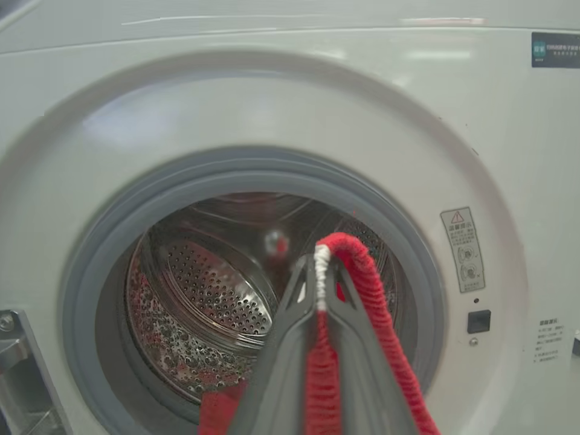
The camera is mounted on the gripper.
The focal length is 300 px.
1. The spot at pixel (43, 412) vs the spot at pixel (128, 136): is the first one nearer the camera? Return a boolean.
False
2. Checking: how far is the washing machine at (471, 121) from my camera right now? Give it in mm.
That's 203 mm.
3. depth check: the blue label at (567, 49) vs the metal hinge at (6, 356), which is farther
The metal hinge.
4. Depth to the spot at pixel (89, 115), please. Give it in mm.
The spot at pixel (89, 115) sits about 198 mm away.
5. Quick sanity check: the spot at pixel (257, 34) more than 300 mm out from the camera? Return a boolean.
False
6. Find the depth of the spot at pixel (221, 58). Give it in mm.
The camera is 192 mm from the spot at pixel (221, 58).
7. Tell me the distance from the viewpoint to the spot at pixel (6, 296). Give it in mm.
Somewhere near 227 mm.
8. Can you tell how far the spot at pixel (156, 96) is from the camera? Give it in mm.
The depth is 198 mm.
